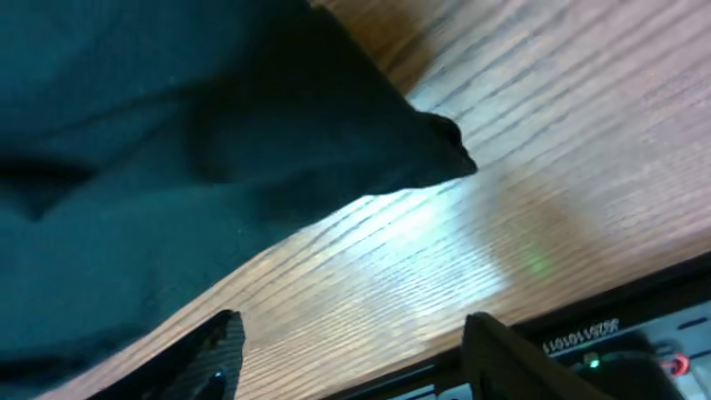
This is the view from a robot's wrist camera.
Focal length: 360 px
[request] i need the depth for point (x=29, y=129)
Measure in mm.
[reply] 149 mm.
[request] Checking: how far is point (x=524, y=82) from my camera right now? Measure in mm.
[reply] 146 mm.
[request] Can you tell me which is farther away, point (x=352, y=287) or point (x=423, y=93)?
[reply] Point (x=352, y=287).
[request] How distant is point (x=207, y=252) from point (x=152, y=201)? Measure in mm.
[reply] 39 mm.
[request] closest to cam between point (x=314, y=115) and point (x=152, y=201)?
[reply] Point (x=314, y=115).
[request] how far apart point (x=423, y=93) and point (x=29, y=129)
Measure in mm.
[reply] 165 mm.
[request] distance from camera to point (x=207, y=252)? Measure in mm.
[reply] 192 mm.
